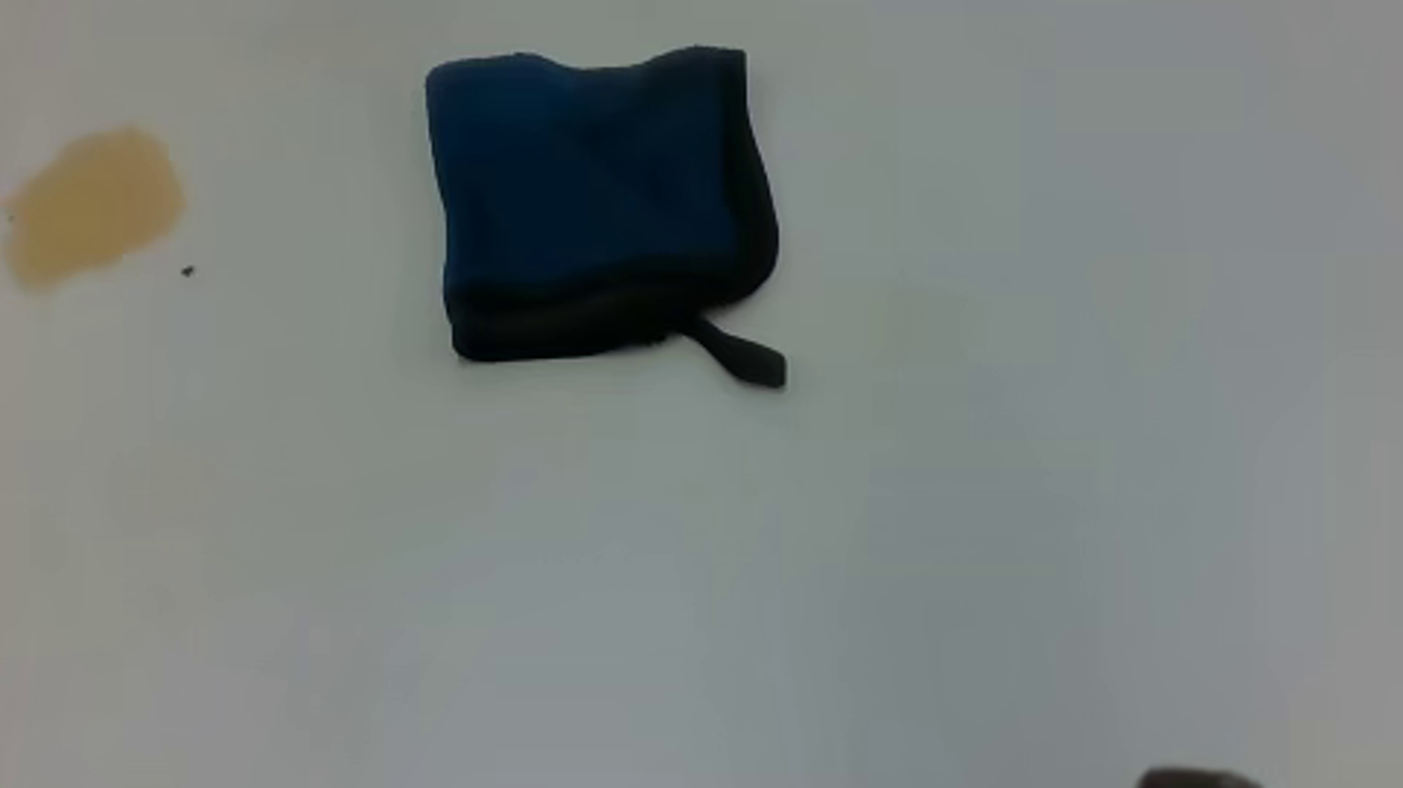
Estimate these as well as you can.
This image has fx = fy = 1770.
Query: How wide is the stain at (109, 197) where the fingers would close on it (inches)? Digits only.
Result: 2.3
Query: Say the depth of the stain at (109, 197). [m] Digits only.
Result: 0.607
